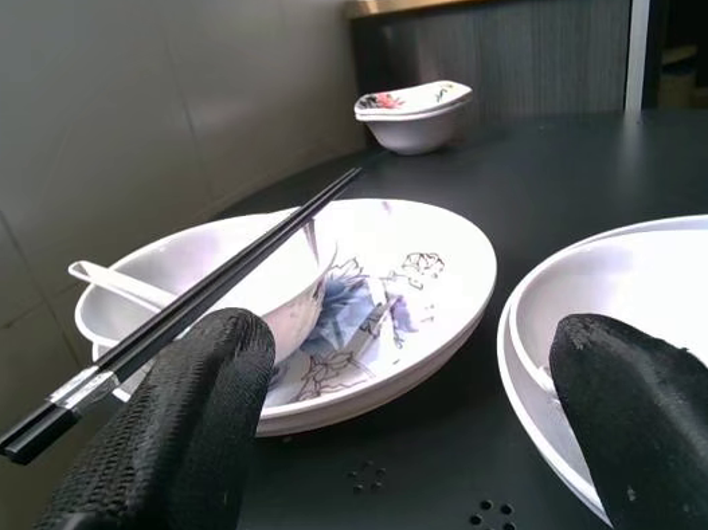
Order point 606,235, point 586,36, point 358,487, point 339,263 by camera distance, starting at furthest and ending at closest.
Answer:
point 586,36 → point 339,263 → point 606,235 → point 358,487

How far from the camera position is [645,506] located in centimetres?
7.0

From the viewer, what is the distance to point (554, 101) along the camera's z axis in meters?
0.716

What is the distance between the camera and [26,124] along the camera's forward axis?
0.392m

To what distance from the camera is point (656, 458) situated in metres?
0.068

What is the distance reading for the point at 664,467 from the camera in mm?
66

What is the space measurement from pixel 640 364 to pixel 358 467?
0.169m

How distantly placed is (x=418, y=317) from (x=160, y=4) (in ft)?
1.268

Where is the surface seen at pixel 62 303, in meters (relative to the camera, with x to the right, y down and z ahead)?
(-0.220, 0.030, 0.418)

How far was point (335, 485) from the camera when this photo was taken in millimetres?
218

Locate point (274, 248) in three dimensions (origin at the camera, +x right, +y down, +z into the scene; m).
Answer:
(-0.041, -0.008, 0.286)

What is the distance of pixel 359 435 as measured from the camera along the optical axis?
0.785 feet

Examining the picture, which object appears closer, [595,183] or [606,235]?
[606,235]

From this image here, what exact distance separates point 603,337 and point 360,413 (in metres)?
0.157

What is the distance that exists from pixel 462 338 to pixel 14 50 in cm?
36.3

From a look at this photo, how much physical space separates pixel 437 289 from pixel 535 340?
11.9 cm

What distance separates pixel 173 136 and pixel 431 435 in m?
0.399

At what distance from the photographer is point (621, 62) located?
2.161 feet

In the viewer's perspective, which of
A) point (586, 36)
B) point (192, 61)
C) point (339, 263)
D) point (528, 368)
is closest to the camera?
point (528, 368)

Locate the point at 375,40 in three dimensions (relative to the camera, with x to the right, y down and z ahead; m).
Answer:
(0.031, -0.326, 0.800)

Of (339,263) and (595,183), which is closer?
(339,263)

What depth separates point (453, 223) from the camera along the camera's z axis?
1.098ft

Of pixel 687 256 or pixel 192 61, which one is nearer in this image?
pixel 687 256
